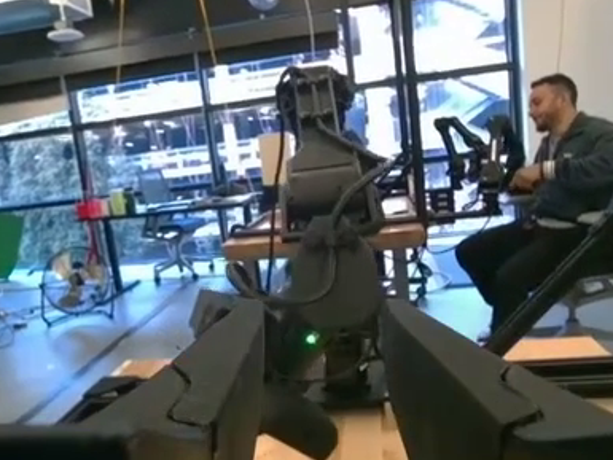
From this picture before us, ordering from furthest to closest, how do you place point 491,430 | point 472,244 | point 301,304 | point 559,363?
point 472,244 → point 559,363 → point 301,304 → point 491,430

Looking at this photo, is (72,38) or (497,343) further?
(72,38)

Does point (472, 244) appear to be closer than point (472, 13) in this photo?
Yes

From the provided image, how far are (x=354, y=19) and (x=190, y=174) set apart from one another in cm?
184.8

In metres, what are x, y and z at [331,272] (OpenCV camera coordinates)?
(0.017, 0.030, 0.360)

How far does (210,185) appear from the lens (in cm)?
446.6

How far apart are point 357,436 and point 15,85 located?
202.48 inches

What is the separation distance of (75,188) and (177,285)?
131.5 centimetres

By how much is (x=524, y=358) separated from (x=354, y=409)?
246 millimetres

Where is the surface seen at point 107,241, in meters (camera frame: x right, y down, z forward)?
(-1.696, 0.095, 4.293)

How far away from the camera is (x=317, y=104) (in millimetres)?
551

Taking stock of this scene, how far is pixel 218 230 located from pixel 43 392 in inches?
76.51

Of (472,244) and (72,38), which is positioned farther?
(72,38)

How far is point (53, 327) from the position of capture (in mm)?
3877

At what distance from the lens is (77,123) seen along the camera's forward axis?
180.30 inches

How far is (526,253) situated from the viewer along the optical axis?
7.311 ft

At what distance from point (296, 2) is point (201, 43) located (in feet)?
2.856

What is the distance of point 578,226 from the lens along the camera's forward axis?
2135 mm

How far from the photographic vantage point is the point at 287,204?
0.445 meters

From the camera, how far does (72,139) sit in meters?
4.589

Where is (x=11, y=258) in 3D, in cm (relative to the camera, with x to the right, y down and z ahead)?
(-260.6, 25.3, 439.7)

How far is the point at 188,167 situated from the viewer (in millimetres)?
4482

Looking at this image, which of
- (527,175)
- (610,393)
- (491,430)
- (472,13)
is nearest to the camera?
(491,430)
